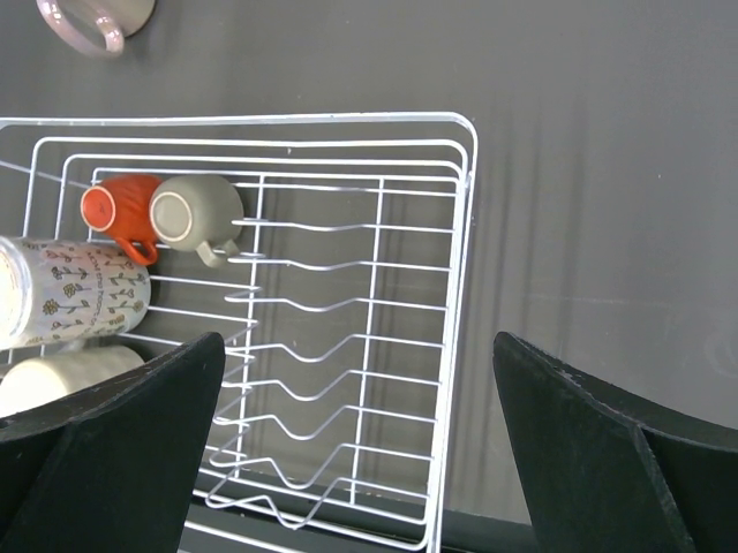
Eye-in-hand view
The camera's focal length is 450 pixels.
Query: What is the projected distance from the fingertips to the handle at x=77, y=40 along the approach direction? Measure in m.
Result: 0.345 meters.
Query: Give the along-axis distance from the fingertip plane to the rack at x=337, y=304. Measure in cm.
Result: 16.0 centimeters.
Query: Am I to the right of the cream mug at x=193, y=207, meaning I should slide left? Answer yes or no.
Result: Yes.
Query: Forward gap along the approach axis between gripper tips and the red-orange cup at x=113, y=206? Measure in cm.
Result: 20.6 centimeters.
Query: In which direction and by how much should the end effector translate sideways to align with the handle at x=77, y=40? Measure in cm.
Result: Left by 25.8 centimeters.
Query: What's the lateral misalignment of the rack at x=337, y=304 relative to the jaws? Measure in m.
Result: Left by 0.024 meters.
